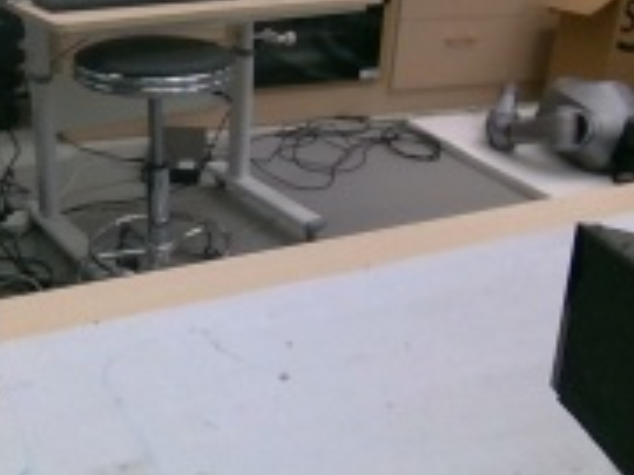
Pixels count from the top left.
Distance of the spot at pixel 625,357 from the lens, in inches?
around 3.7 in

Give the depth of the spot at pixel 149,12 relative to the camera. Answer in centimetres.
around 145.2 cm

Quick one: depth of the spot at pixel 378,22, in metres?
around 2.990 m

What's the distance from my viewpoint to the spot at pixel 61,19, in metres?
around 1.369 m

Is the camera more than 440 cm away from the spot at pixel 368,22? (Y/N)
N

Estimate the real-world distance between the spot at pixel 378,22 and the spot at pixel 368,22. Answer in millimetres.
around 40 mm

